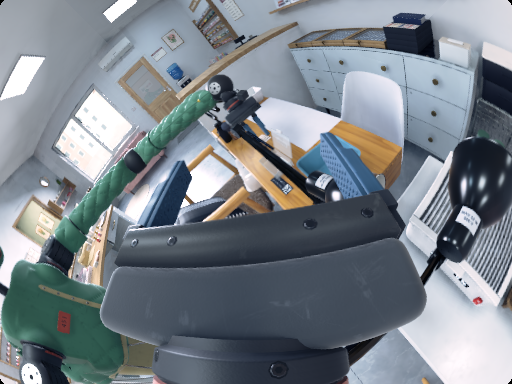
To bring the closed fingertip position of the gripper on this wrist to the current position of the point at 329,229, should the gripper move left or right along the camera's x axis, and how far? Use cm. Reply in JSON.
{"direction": "right", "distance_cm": 2.7}

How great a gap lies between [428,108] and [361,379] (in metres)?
1.55

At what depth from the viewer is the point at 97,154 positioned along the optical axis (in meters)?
4.69

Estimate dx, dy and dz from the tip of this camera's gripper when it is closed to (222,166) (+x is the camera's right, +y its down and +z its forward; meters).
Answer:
(-0.409, -0.285, 2.165)

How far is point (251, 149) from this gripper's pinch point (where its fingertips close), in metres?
0.71

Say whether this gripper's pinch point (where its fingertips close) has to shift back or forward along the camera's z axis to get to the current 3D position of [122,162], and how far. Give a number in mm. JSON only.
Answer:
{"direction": "forward", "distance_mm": 508}

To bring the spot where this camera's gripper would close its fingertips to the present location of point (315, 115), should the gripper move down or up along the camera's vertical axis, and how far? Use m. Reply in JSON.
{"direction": "up", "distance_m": 0.298}

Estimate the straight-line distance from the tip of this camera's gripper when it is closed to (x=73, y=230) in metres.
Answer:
0.75

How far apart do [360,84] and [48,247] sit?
1.48m

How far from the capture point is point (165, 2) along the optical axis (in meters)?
2.28

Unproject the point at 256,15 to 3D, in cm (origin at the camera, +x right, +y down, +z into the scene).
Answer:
(0.6, -216.2, 163.4)

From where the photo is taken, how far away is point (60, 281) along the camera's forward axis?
336mm

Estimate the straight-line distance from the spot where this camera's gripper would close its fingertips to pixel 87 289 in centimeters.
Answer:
73.3

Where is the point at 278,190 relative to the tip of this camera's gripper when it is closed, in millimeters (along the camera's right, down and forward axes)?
(77, 24, 475)

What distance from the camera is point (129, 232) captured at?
74 mm

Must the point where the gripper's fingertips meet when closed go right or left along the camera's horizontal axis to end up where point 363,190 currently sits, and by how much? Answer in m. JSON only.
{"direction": "right", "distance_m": 0.056}

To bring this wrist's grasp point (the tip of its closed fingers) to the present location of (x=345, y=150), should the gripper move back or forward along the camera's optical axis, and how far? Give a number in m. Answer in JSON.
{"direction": "back", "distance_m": 0.040}

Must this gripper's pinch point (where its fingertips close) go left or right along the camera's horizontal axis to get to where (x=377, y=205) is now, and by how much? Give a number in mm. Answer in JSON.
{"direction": "right", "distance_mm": 47}

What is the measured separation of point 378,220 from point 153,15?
4908 mm

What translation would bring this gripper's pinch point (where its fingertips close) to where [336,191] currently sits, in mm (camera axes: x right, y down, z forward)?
(126, 28, 123)
